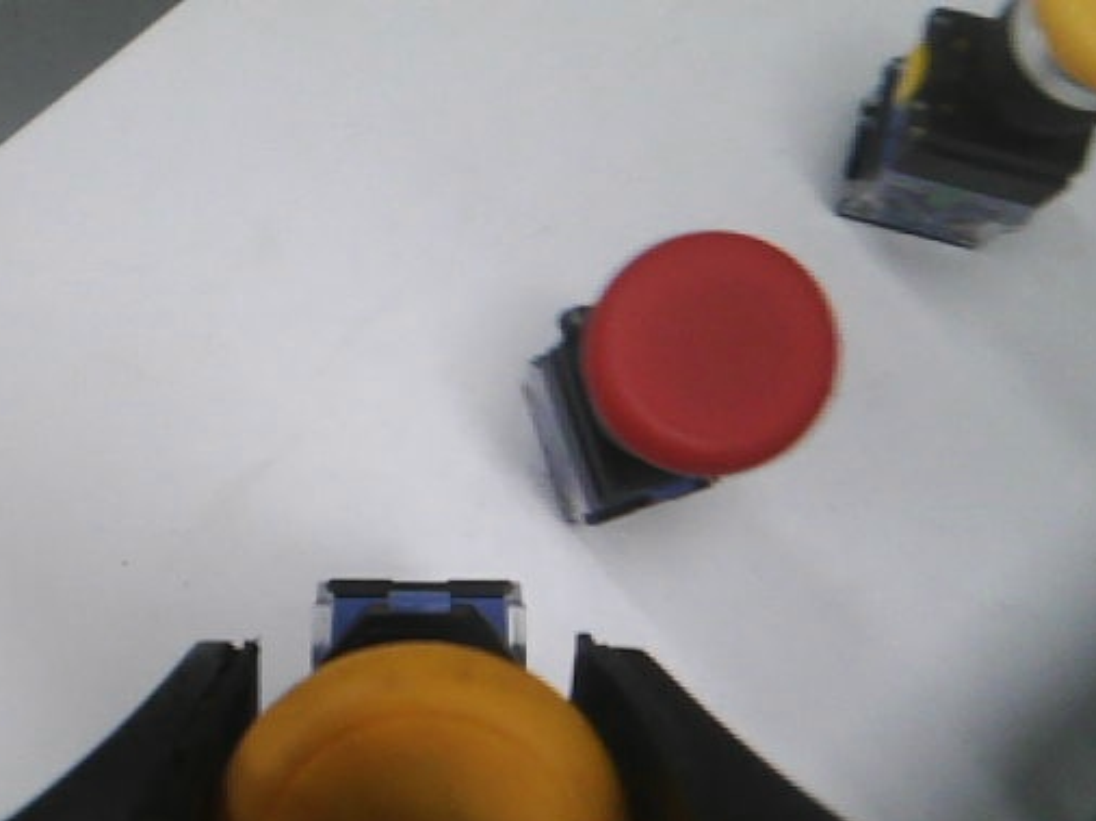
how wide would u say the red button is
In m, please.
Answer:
0.038
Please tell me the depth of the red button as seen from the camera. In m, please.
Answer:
0.157
